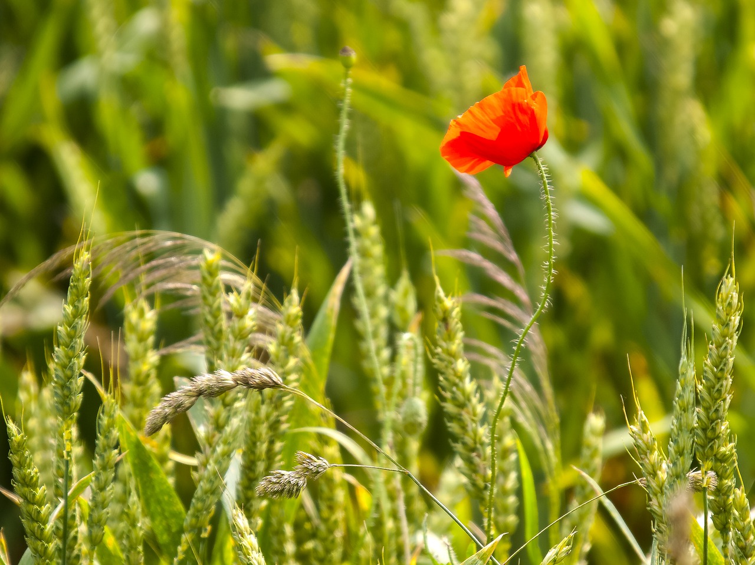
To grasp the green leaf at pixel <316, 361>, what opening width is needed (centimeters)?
Roughly 1.5 cm
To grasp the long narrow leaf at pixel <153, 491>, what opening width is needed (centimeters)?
Roughly 1.6 cm
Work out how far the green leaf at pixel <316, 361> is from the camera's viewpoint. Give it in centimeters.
Roughly 62.3 cm
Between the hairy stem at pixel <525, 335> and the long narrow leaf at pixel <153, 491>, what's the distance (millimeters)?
Roughly 208 mm
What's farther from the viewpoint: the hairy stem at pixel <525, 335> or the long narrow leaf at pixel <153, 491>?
The long narrow leaf
